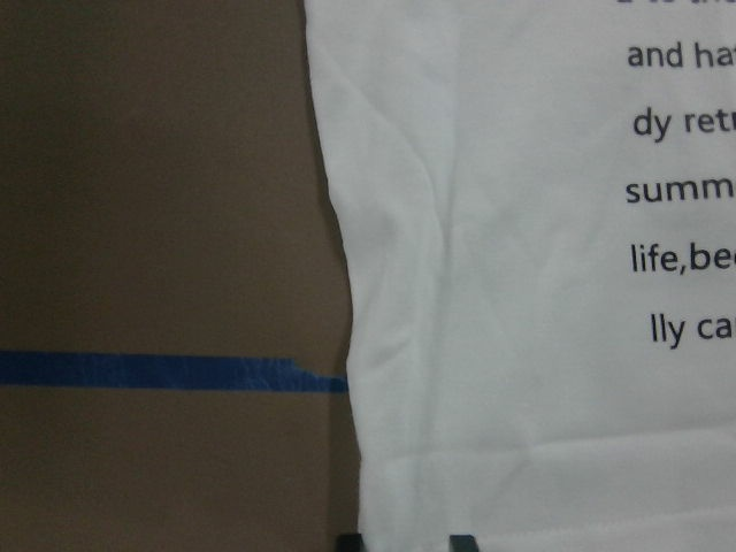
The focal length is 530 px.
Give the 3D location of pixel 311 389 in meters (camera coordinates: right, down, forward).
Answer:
(-0.017, 0.033, 0.159)

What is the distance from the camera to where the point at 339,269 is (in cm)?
16.3

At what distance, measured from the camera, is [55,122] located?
0.517ft

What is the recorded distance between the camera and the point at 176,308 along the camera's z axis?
0.157m

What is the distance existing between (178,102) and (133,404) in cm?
9.0

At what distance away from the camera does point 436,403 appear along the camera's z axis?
0.527 ft

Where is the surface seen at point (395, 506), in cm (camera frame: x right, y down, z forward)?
(0.8, 6.7, 15.7)

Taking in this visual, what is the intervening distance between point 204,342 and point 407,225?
70 mm

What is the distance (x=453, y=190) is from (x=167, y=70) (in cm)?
9.4

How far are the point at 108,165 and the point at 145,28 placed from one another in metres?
0.043

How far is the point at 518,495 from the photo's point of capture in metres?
0.162

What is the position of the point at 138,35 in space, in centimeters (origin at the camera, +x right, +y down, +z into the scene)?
(-7.0, -7.4, 16.1)

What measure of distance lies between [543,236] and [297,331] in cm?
8.2

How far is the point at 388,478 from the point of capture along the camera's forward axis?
157 mm

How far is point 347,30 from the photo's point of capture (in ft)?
0.542

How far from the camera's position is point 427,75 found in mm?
166

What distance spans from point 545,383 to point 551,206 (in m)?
0.055

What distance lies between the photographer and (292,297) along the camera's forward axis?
0.527 ft
